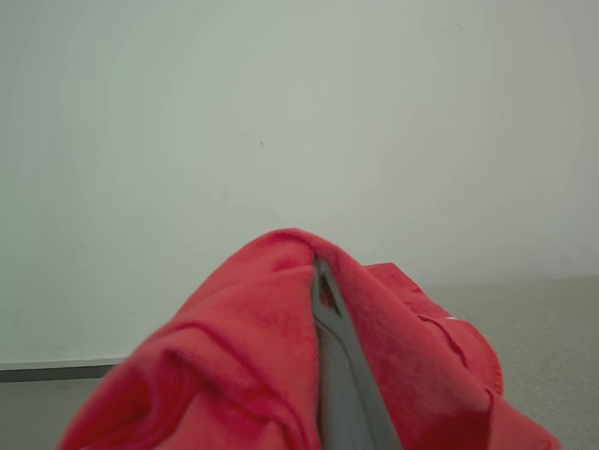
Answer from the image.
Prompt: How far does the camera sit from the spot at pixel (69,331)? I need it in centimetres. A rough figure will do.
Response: The depth is 74 centimetres.

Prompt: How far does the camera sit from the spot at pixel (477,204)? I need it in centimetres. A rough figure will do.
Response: The depth is 75 centimetres.

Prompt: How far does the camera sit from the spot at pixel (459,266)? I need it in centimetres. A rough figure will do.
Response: The depth is 80 centimetres.

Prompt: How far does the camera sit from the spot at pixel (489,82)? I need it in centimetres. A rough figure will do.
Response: The depth is 67 centimetres.

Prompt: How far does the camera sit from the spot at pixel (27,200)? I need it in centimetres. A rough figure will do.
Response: The depth is 65 centimetres.

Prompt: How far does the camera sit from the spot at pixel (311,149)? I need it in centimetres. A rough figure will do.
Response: The depth is 68 centimetres.

